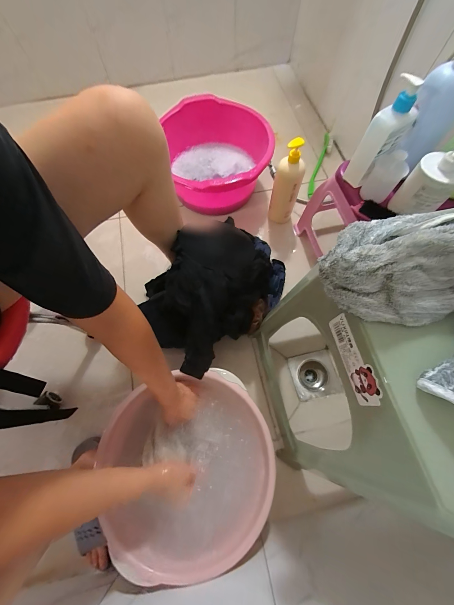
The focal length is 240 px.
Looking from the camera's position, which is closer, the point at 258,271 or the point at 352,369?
the point at 352,369

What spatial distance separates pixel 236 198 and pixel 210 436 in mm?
677

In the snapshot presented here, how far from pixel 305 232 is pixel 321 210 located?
0.105 meters

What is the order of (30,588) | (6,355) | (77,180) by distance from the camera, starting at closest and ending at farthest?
(77,180), (6,355), (30,588)

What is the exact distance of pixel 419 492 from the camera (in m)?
0.188

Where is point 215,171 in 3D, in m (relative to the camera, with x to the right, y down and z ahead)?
(-0.042, -0.481, 0.884)

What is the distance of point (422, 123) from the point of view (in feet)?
1.590

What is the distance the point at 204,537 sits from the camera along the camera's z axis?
1.460ft

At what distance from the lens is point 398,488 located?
0.210 metres

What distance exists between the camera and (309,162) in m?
1.030

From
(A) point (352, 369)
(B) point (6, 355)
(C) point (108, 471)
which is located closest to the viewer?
(A) point (352, 369)

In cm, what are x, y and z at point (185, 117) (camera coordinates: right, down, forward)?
(-14.7, -66.1, 86.0)

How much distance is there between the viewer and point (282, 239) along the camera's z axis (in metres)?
0.934

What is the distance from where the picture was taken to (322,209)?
2.694 feet

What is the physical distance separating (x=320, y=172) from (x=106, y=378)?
1.018 meters

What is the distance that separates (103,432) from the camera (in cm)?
63.2

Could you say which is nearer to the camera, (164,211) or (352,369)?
(352,369)

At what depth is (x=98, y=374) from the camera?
0.684 meters

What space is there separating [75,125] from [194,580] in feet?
2.391

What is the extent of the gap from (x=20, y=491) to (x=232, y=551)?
14.45 inches

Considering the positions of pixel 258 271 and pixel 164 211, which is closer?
pixel 164 211

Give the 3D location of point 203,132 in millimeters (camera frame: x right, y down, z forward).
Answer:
(-87, -625, 889)

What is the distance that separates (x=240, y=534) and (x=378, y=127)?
2.595 feet
